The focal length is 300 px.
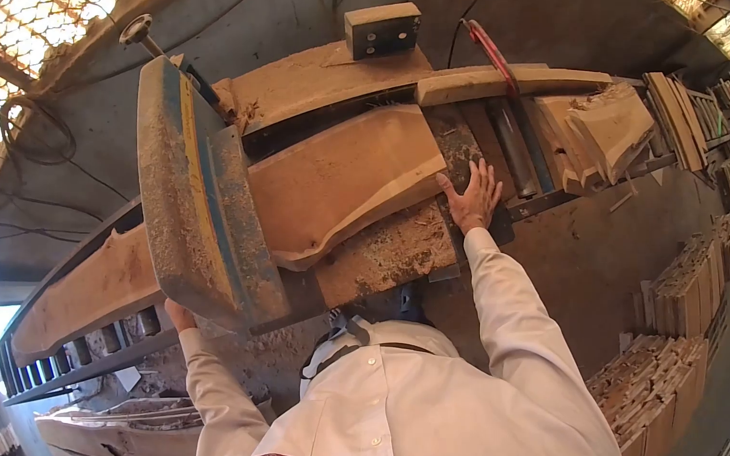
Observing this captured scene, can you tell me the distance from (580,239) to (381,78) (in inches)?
70.40

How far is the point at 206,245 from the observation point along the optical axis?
37.8cm

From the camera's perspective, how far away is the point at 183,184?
358 mm

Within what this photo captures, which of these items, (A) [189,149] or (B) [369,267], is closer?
(A) [189,149]

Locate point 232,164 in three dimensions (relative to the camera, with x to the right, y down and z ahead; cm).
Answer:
(-24.1, -12.2, 49.3)

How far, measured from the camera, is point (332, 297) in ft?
2.02

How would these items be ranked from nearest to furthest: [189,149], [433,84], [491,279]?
[189,149], [491,279], [433,84]

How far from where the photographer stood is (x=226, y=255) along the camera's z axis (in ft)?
1.45

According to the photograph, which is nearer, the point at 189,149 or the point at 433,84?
the point at 189,149

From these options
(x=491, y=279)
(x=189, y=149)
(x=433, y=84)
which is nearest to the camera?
(x=189, y=149)

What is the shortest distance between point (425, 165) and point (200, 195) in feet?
1.48

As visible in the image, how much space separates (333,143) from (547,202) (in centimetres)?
56.7

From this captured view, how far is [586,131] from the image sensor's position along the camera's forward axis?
1.857 feet

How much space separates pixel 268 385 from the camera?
142.6 cm

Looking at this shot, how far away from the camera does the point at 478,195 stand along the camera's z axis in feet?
1.97

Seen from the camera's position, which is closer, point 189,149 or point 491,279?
point 189,149

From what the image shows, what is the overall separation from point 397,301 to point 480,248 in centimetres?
108.4

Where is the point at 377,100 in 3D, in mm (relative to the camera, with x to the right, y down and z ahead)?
(29, -292, 626)

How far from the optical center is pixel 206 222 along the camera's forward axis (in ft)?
1.31

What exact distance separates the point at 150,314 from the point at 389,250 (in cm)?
67.0

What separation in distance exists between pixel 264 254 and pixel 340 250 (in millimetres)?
200

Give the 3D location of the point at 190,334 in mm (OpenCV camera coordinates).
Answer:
(-355, 206, 489)

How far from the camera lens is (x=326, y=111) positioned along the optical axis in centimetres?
198.8
